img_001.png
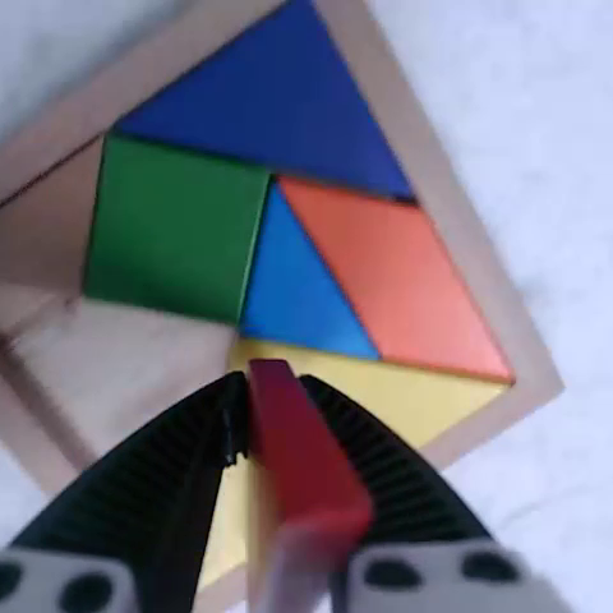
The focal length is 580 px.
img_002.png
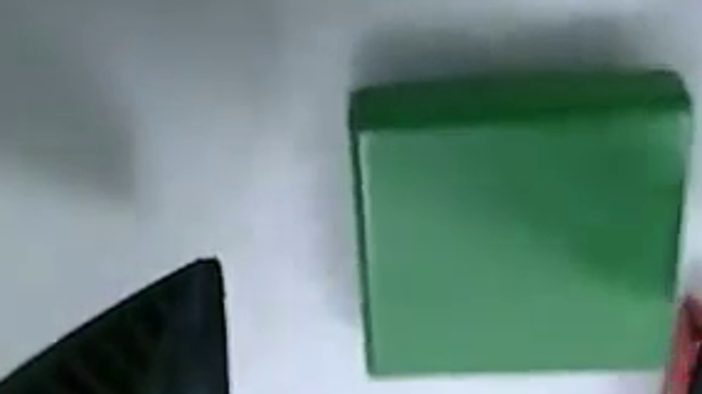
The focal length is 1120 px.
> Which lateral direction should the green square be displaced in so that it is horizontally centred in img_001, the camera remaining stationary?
right
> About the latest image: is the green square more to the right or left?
right
